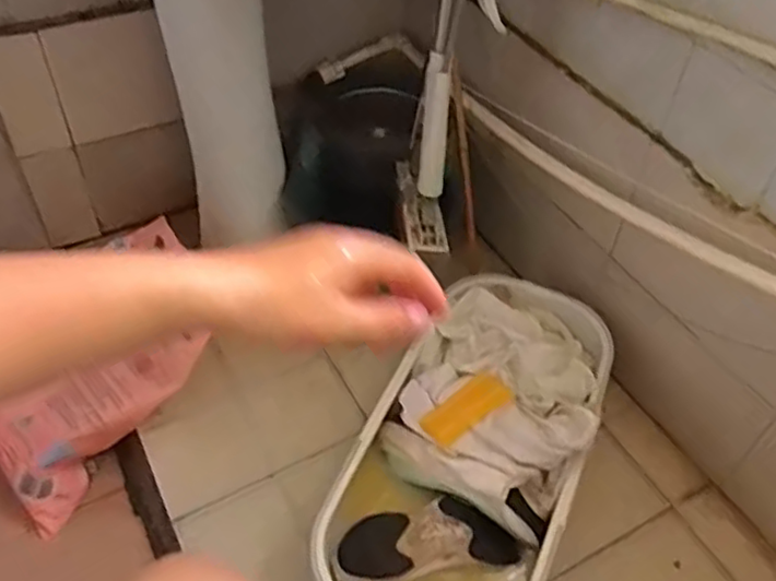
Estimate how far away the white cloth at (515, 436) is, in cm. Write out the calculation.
Endpoints: (544, 310), (450, 494)
True span ~ 26.4 cm
Span in the image = sqrt((544 - 450)**2 + (494 - 310)**2) = 207 px
Focal length ~ 720 px
Depth = focal length * true span / span in the image = 720 * 26.4 / 207 = 91.8 cm
